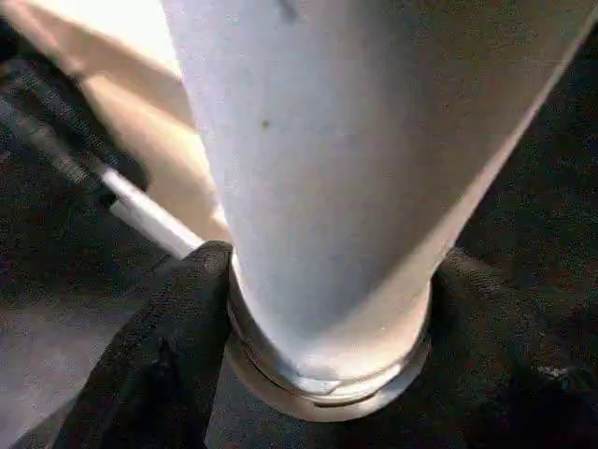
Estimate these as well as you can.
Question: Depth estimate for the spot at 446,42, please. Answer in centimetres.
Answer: 3.5

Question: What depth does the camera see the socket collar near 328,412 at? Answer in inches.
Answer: 3.5

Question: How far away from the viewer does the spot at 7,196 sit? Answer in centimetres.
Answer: 17.3

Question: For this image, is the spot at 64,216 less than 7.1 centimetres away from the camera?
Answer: No

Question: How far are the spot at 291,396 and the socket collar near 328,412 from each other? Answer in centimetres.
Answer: 1.0

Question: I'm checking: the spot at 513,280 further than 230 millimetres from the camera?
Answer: No

